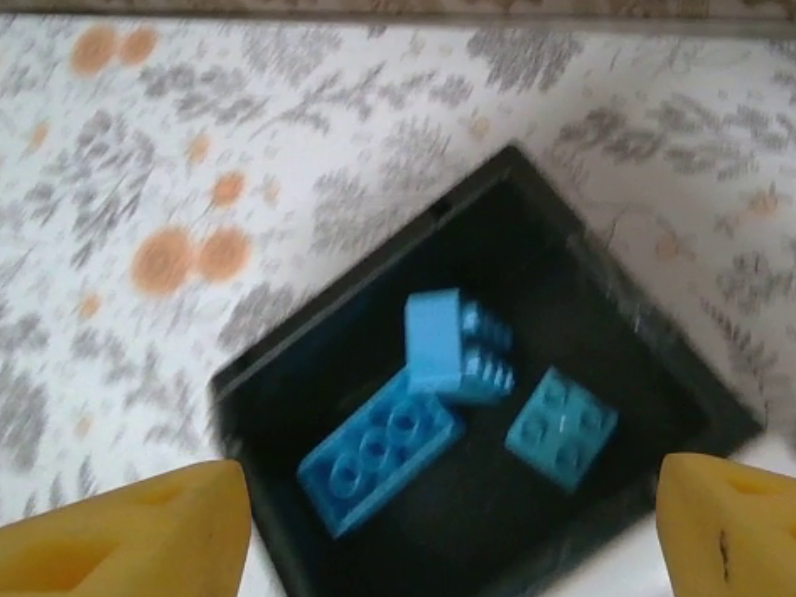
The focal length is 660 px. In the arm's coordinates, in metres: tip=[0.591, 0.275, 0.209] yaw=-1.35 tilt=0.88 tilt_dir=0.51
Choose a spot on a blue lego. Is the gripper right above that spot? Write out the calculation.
Blue lego: at (562, 430)
Where the gripper would land: (607, 497)
Error right in the picture ≈ -0.012 m
Error up in the picture ≈ 0.023 m
Picture right, in the arm's axes = (cos(yaw), sin(yaw)) = (cos(-1.35), sin(-1.35)) = (0.219, -0.976)
Picture up, in the arm's axes = (-sin(yaw), cos(yaw)) = (0.976, 0.219)
Move = error right * picture right + error up * picture up = -0.012 * (0.219, -0.976) + 0.023 * (0.976, 0.219) = (0.020, 0.017) m
Target = tip + move = (0.591, 0.275) + (0.020, 0.017) = (0.611, 0.292) m
Length of the move = sqrt(0.020^2 + 0.017^2) = 0.026 m
Lined up (within 0.02 m)? 0.026 >= 0.02, so no
